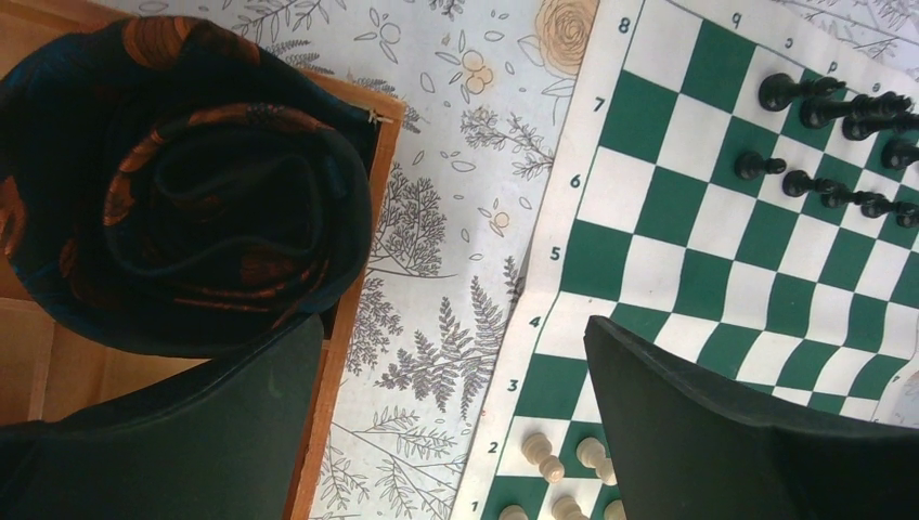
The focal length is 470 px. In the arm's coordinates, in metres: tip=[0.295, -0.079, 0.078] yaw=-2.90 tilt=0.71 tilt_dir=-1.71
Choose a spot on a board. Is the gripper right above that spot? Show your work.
Board: at (761, 281)
Where the gripper would land: (409, 272)
Error right in the picture ≈ 0.213 m
Error up in the picture ≈ -0.020 m
Picture right, in the arm's axes = (cos(yaw), sin(yaw)) = (cos(-2.90), sin(-2.90)) = (-0.971, -0.239)
Picture up, in the arm's axes = (-sin(yaw), cos(yaw)) = (0.239, -0.971)
Move = error right · picture right + error up · picture up = 0.213 · (-0.971, -0.239) + (-0.020) · (0.239, -0.971) = (-0.212, -0.031) m
Goal = tip + move = (0.295, -0.079) + (-0.212, -0.031) = (0.083, -0.110) m
Length of the move = √((-0.212)² + (-0.031)²) = 0.214 m
Lined up (within 0.02 m)? 0.214 ≥ 0.02, so no
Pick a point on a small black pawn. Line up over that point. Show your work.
Small black pawn: at (799, 183)
Where the gripper would land: (409, 272)
Error right in the picture ≈ 0.220 m
Error up in the picture ≈ 0.040 m
Picture right, in the arm's axes = (cos(yaw), sin(yaw)) = (cos(-2.90), sin(-2.90)) = (-0.971, -0.239)
Picture up, in the arm's axes = (-sin(yaw), cos(yaw)) = (0.239, -0.971)
Move = error right · picture right + error up · picture up = 0.220 · (-0.971, -0.239) + 0.040 · (0.239, -0.971) = (-0.204, -0.091) m
Goal = tip + move = (0.295, -0.079) + (-0.204, -0.091) = (0.091, -0.170) m
Length of the move = √((-0.204)² + (-0.091)²) = 0.223 m
Lined up before moving (within 0.02 m)? 0.223 ≥ 0.02, so no
